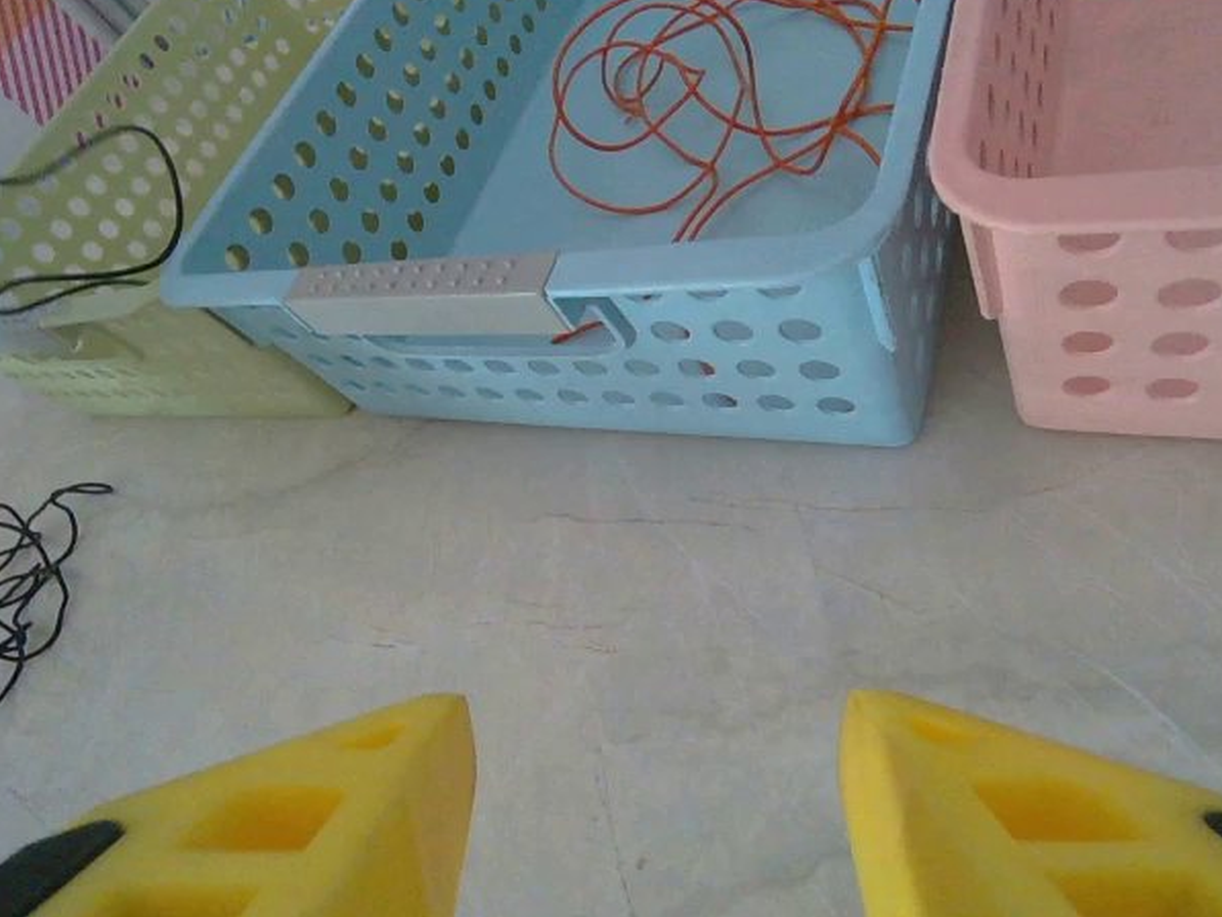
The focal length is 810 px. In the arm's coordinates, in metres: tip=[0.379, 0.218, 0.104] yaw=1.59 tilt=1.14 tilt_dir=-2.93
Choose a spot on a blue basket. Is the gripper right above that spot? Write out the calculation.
Blue basket: pixel (394, 183)
Where the gripper would land: (832, 854)
Error right in the image ~ -0.119 m
Error up in the image ~ 0.223 m
Image right, in the arm's axes = (cos(yaw), sin(yaw)) = (cos(1.59), sin(1.59)) = (-0.019, 1.000)
Image up, in the arm's axes = (-sin(yaw), cos(yaw)) = (-1.000, -0.019)
Move = error right * image right + error up * image up = -0.119 * (-0.019, 1.000) + 0.223 * (-1.000, -0.019) = (-0.221, -0.123) m
Target = tip + move = (0.379, 0.218) + (-0.221, -0.123) = (0.158, 0.095) m
Length of the move = sqrt((-0.221)**2 + (-0.123)**2) = 0.253 m
Lined up (within 0.02 m)? 0.253 >= 0.02, so no
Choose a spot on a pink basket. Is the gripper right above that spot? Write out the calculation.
Pink basket: pixel (1122, 125)
Where the gripper would land: (832, 854)
Error right in the image ~ 0.108 m
Error up in the image ~ 0.169 m
Image right, in the arm's axes = (cos(yaw), sin(yaw)) = (cos(1.59), sin(1.59)) = (-0.019, 1.000)
Image up, in the arm's axes = (-sin(yaw), cos(yaw)) = (-1.000, -0.019)
Move = error right * image right + error up * image up = 0.108 * (-0.019, 1.000) + 0.169 * (-1.000, -0.019) = (-0.171, 0.105) m
Target = tip + move = (0.379, 0.218) + (-0.171, 0.105) = (0.208, 0.323) m
Length of the move = sqrt((-0.171)**2 + 0.105**2) = 0.201 m
Lined up (within 0.02 m)? 0.201 >= 0.02, so no
